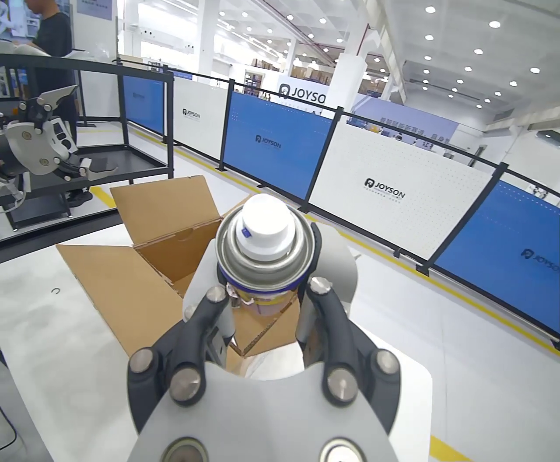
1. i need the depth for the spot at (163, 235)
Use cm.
That's 45.3 cm.
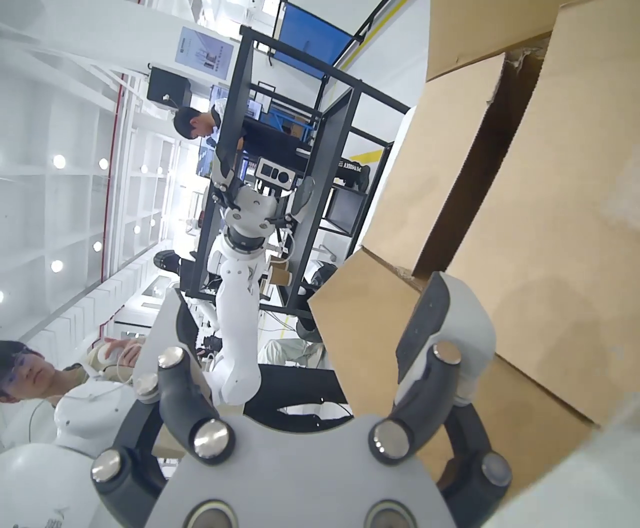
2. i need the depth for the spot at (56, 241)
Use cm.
That's 323.3 cm.
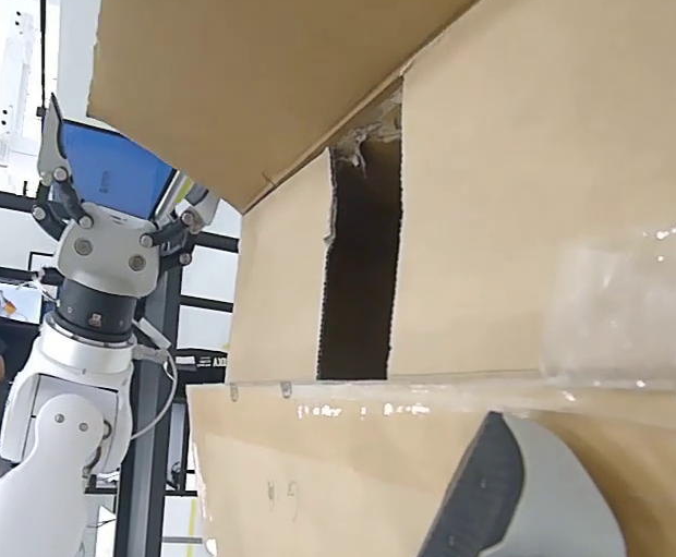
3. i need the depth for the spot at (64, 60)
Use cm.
That's 275.5 cm.
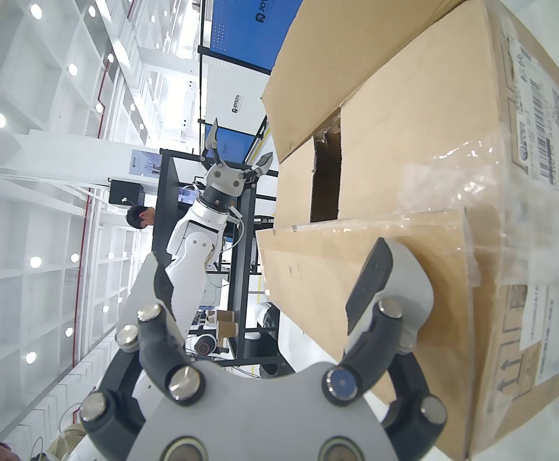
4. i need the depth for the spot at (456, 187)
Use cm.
That's 10.3 cm.
